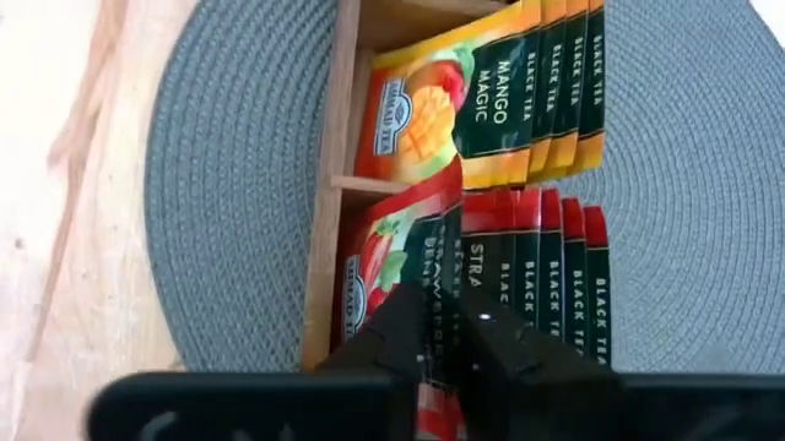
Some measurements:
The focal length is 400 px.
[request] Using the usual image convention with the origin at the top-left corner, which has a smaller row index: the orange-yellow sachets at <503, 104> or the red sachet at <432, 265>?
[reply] The orange-yellow sachets
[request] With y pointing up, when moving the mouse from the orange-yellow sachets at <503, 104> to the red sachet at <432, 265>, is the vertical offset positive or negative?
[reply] Negative
